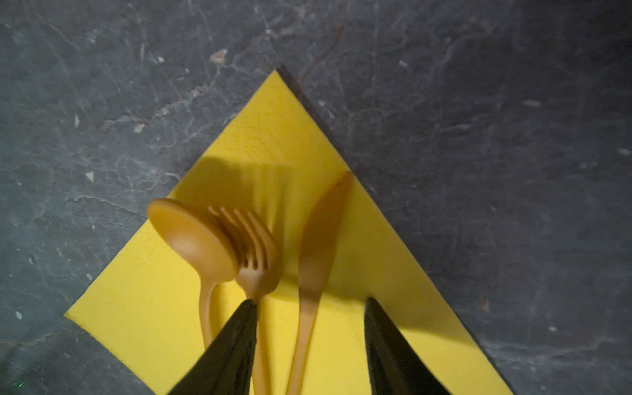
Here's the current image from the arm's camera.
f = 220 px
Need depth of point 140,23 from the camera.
7.9 centimetres
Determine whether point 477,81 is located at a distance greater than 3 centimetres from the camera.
yes
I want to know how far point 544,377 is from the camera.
8.9 centimetres
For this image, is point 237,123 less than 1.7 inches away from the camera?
no
